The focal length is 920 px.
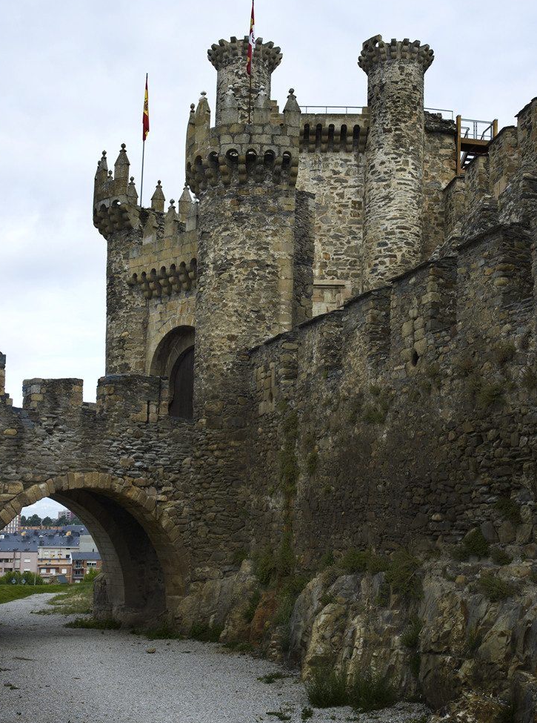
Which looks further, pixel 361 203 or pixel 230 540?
pixel 361 203

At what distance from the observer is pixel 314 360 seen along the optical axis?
14.3 metres

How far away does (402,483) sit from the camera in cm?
1141

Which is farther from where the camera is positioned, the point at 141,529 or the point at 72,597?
the point at 72,597

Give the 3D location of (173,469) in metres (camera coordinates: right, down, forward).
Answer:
(-1.73, 1.97, 16.70)

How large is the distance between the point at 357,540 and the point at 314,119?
51.3 feet

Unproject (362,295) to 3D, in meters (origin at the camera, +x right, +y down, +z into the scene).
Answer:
(1.32, -0.92, 12.80)

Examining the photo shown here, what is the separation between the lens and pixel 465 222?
15815 millimetres

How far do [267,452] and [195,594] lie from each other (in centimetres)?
295

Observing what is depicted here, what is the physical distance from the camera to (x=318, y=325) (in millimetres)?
14247

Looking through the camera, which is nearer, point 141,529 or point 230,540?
point 230,540

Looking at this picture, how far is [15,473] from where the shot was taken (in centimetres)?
1530

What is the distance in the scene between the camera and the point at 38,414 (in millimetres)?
15717

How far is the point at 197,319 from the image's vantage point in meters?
17.2

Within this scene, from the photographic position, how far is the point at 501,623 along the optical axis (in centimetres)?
850

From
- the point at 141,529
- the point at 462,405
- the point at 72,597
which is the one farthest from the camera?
the point at 72,597

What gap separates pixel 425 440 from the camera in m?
11.0

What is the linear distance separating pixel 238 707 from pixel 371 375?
4601 mm

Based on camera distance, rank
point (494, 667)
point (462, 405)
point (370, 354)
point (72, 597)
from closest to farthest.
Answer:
1. point (494, 667)
2. point (462, 405)
3. point (370, 354)
4. point (72, 597)

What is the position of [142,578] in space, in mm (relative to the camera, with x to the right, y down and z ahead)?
(-2653, 4557, 19356)

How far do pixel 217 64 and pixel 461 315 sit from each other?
1635cm

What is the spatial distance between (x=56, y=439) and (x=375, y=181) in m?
12.3

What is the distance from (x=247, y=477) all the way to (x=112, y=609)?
17.2 ft
